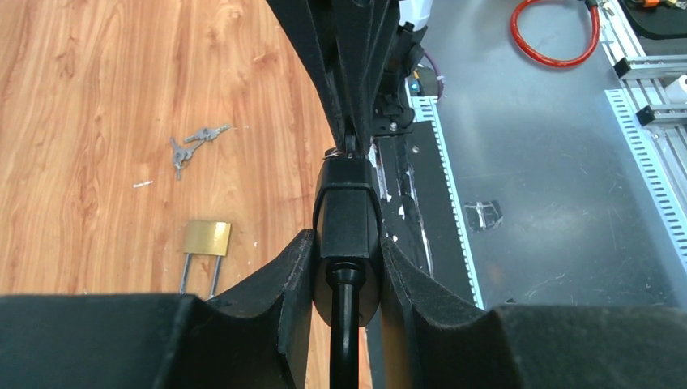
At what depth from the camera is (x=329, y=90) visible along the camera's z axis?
0.518 ft

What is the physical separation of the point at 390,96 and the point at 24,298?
0.579 metres

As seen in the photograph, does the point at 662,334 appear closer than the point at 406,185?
Yes

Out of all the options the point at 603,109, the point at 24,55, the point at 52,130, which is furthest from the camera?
the point at 603,109

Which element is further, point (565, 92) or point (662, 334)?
point (565, 92)

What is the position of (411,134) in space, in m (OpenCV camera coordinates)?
(0.101, -0.104, 0.570)

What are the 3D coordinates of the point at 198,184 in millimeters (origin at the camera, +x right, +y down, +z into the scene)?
(-221, -20, 508)

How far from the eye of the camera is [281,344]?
0.214 ft

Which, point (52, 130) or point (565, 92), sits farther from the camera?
point (565, 92)

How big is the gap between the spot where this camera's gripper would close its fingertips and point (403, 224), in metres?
0.376

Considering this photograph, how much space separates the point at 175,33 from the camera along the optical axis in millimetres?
600

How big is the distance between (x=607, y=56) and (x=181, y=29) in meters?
0.804

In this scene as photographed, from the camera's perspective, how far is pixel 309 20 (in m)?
0.137

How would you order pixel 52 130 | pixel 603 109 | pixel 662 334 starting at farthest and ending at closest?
pixel 603 109
pixel 52 130
pixel 662 334

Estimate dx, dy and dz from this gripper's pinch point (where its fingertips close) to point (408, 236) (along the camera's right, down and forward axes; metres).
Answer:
(0.086, 0.037, 0.360)

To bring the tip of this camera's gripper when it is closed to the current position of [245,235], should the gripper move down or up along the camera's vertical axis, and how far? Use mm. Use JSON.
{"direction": "down", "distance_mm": 33}

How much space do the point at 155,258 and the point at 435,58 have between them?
22.03 inches

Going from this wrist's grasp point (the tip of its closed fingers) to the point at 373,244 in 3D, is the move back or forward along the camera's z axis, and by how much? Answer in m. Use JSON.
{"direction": "back", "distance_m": 0.032}

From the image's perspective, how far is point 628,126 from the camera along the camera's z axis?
2.041 ft

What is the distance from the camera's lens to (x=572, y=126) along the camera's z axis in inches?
23.99

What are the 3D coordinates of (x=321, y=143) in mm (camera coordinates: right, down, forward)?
(-45, -85, 550)

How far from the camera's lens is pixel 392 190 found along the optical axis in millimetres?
534

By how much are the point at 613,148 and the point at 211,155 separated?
672 mm

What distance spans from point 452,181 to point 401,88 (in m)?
0.178

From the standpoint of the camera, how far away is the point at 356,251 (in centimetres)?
11.1

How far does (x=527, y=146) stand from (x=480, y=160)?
94 millimetres

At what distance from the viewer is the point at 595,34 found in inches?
26.89
